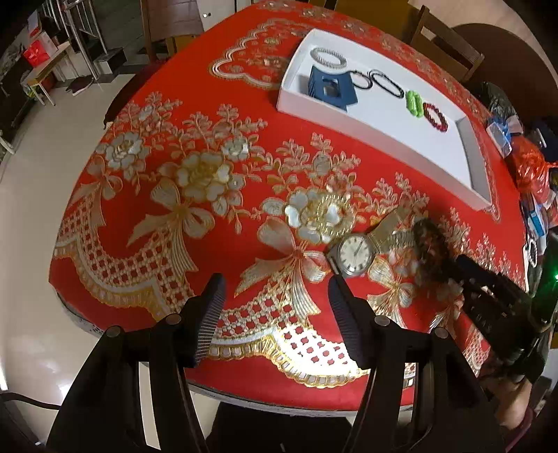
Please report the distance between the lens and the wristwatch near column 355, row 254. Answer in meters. 0.170
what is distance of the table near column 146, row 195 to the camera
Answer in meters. 0.166
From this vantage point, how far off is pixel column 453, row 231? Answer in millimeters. 208
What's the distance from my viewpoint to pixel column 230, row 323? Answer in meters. 0.152
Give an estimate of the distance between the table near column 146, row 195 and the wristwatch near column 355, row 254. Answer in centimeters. 19.0
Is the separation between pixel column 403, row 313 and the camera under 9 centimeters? No
